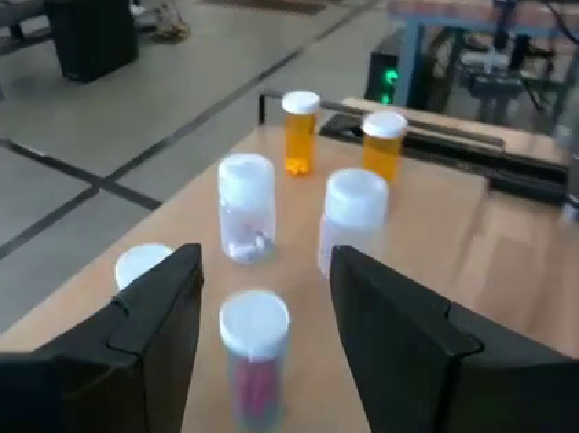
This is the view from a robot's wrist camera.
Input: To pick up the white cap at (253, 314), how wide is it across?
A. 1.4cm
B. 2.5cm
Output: B.
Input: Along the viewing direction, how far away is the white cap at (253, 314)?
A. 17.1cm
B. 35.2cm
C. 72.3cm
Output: A.
